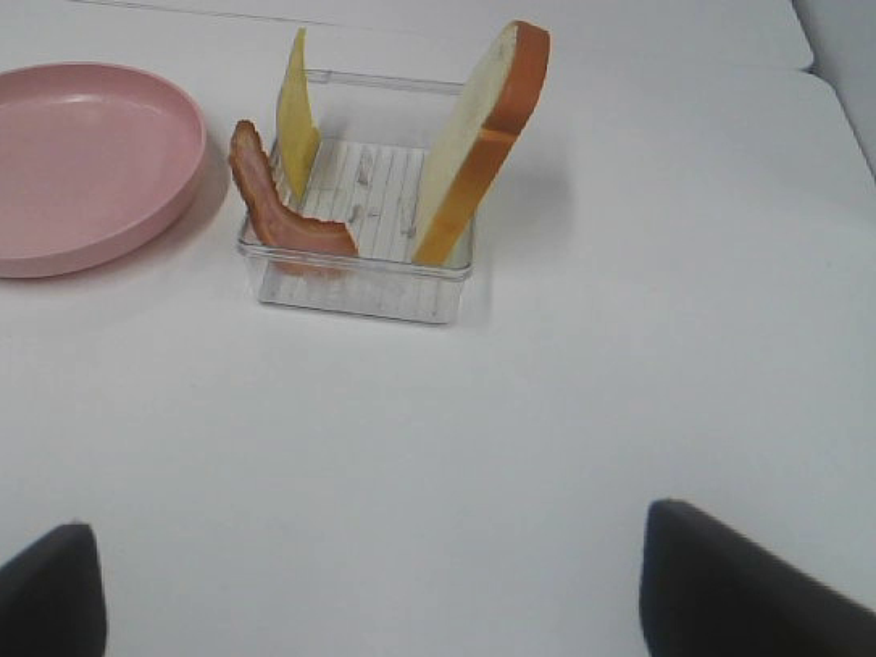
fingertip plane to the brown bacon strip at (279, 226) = 361 millimetres
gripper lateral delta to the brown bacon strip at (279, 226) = Left 39 millimetres
